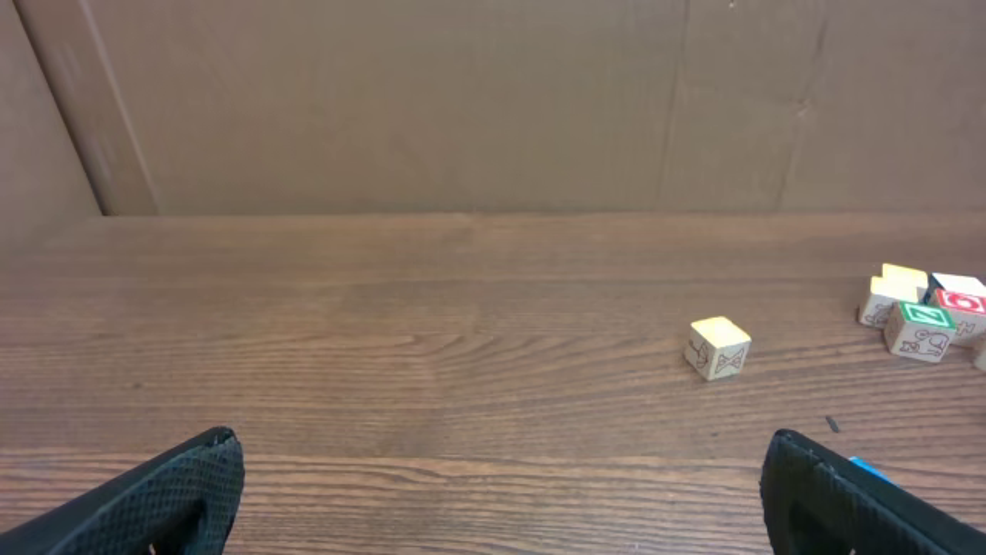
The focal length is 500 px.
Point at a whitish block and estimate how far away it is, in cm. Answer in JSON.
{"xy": [888, 292], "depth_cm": 37.8}
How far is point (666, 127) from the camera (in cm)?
56.9
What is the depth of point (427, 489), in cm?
27.9
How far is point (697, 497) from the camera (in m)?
0.268
